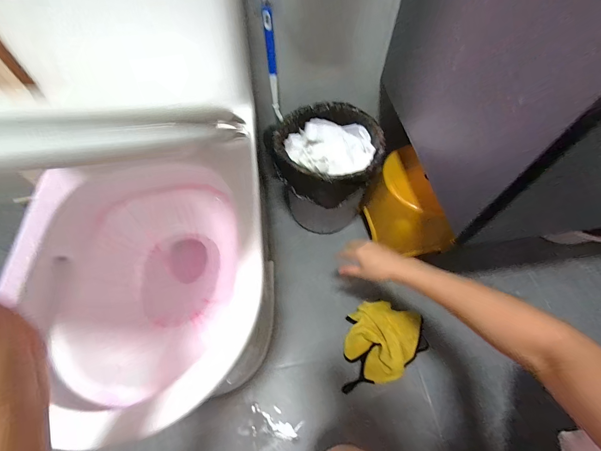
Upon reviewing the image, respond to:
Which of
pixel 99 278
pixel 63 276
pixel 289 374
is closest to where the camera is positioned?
pixel 63 276

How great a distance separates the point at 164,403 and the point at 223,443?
0.384 m

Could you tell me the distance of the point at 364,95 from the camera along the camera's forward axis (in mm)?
757

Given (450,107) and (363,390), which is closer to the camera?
(450,107)

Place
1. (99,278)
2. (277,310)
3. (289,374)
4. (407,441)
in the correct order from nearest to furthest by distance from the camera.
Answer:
1. (99,278)
2. (407,441)
3. (289,374)
4. (277,310)

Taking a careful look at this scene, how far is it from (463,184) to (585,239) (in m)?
0.523

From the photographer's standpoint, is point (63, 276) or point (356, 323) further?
point (356, 323)

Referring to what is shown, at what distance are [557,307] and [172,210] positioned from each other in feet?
3.747

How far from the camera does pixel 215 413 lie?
63.2 centimetres

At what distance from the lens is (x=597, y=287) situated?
80.6 centimetres

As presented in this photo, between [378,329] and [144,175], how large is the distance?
2.041 feet

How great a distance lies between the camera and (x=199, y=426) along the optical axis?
0.617m

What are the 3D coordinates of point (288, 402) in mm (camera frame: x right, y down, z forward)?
(-28, 418, 667)

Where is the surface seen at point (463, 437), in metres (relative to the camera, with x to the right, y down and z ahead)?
(0.352, 0.458, 0.610)

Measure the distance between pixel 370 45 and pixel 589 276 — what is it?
894 mm

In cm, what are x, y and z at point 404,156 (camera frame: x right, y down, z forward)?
(30.5, -20.1, 82.8)

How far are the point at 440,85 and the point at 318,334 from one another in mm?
611

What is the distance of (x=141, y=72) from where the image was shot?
0.467 metres

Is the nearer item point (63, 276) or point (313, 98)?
point (63, 276)

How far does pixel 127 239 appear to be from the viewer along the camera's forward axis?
55.8cm

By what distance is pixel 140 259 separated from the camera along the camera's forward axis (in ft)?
1.862

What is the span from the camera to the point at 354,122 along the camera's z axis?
0.738 meters

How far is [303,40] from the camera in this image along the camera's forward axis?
2.129 ft
